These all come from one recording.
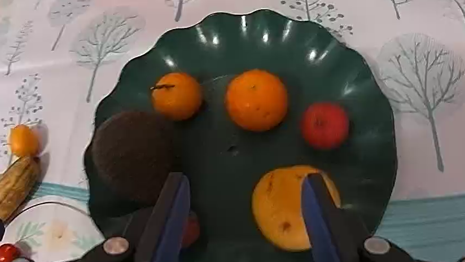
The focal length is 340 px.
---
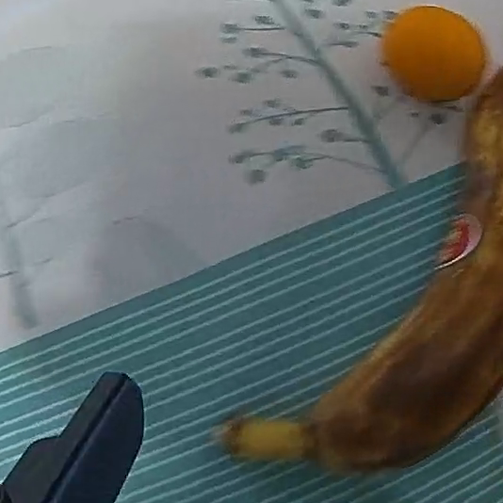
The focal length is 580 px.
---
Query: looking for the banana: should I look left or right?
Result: Right.
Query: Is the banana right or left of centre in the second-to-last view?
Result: Left.
